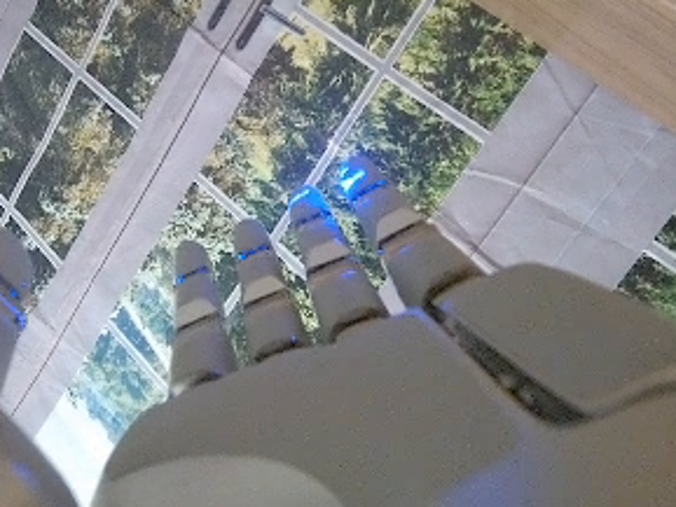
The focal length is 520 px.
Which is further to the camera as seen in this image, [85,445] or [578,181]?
[85,445]

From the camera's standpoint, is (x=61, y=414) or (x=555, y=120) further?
(x=61, y=414)

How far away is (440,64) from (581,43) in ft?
0.386

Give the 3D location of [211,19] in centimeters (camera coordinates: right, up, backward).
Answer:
(-13.9, 23.5, -54.5)

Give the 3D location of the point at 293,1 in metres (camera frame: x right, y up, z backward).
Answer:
(-0.047, 0.238, -0.522)

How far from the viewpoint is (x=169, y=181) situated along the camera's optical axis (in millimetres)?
562

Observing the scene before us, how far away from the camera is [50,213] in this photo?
23.88 inches

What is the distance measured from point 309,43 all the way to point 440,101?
141 mm

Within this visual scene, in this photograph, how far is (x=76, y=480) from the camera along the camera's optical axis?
1.930 feet

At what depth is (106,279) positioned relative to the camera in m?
0.582

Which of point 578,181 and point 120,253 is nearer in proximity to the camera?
point 578,181

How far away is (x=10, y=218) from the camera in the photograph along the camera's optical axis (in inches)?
24.59

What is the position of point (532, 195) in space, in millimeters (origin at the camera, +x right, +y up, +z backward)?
(161, 47, -475)

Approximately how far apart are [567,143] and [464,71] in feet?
0.340

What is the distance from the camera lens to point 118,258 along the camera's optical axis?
0.579m

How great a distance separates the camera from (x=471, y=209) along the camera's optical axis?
1.597 ft

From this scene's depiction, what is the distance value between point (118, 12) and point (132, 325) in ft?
1.113

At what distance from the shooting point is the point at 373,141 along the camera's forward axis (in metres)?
0.507

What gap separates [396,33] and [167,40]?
0.256m

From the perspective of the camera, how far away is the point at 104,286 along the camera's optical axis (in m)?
0.583

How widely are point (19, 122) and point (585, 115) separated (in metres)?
0.636
